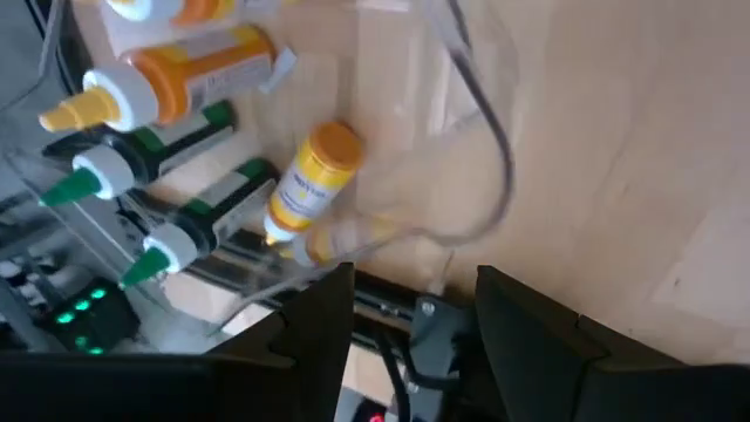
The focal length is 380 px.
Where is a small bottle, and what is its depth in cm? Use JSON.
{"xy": [183, 240], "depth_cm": 22.4}
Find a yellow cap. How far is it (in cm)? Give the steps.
Pixel: (89, 107)
Opposite edges: (74, 96), (83, 128)
Apparent size = √((83 − 74)² + (128 − 96)²) = 33 px
Actual size ≈ 1.3 cm
Depth = focal length × actual size / apparent size = 380 × 1.3 / 33 = 15.0 cm
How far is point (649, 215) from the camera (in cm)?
19.8
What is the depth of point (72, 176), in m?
0.199
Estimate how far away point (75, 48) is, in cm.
29.6
